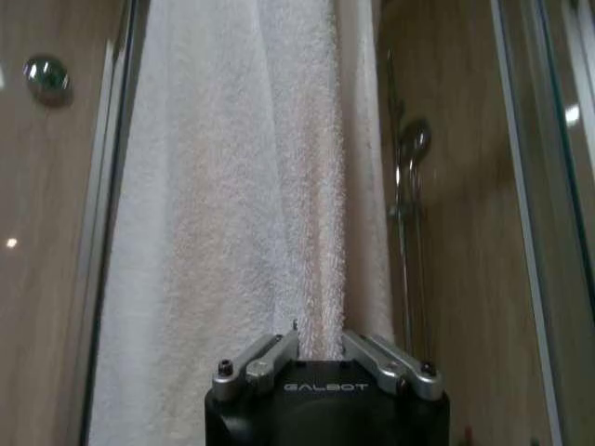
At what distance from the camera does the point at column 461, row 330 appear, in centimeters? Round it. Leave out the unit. 83
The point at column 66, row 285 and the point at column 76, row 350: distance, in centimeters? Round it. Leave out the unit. 12
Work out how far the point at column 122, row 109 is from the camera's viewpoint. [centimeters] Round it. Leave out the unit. 80
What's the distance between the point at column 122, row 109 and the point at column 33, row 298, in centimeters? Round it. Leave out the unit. 40
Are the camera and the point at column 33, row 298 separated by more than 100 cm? no
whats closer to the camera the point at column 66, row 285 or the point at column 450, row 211 point at column 66, row 285
